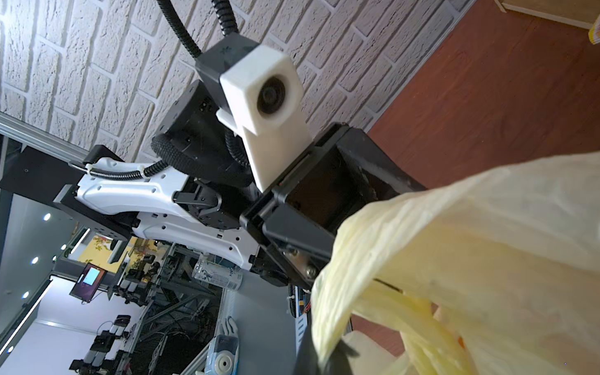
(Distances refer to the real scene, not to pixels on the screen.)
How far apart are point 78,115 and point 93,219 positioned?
1.348 ft

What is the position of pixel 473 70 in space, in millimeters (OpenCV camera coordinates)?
(287, -181, 434)

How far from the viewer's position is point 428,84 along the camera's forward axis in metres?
0.521

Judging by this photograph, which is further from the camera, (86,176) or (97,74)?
(97,74)

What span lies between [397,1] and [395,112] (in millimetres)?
219

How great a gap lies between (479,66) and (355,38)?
0.276 meters

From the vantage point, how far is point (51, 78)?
636 millimetres

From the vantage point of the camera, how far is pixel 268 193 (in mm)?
193

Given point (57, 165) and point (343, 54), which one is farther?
point (57, 165)

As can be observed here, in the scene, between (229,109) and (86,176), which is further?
(86,176)

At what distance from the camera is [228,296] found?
0.942m

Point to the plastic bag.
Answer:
(561, 260)

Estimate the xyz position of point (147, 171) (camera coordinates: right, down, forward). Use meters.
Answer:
(-0.185, -0.019, 0.354)

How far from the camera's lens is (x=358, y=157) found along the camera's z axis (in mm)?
180

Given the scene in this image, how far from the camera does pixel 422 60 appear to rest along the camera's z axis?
25.07 inches

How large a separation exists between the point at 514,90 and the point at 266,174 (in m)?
0.374

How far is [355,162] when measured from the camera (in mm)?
186

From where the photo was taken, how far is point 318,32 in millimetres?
595
